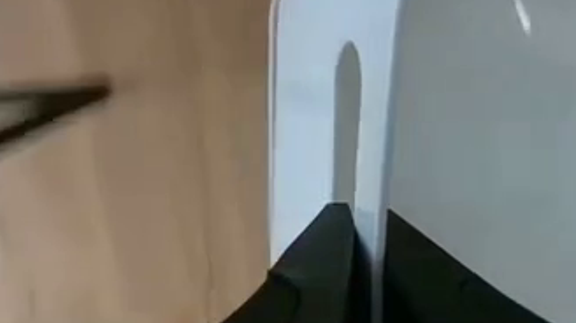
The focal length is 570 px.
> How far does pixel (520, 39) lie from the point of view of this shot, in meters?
Somewhere near 0.168 meters.
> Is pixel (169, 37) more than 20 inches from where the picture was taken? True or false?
false
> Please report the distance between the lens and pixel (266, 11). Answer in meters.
About 0.292 meters.
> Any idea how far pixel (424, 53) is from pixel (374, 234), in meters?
Close to 0.091 meters.
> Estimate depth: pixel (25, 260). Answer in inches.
Looks like 14.3 inches.
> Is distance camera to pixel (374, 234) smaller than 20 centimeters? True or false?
true
